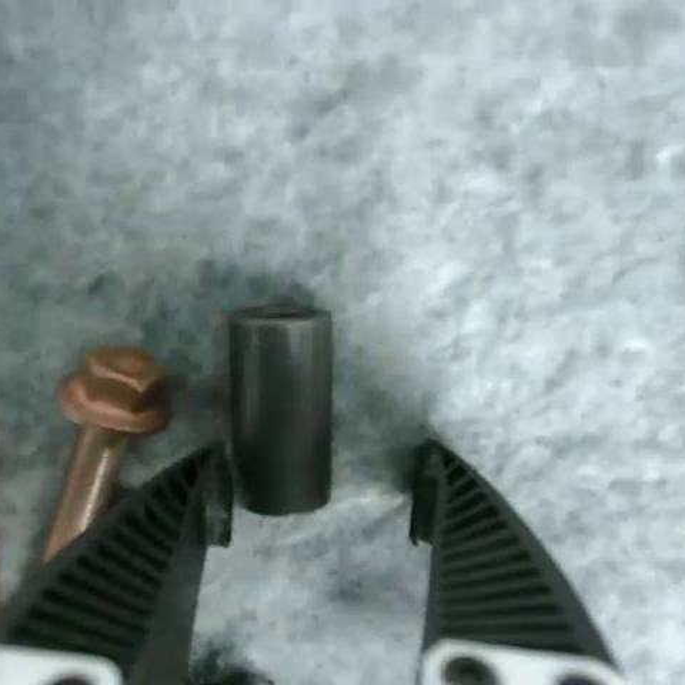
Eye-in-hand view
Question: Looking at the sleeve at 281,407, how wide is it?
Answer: 0.019 m

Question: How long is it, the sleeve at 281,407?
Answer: 0.040 m

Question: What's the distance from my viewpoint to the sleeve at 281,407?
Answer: 0.118 m

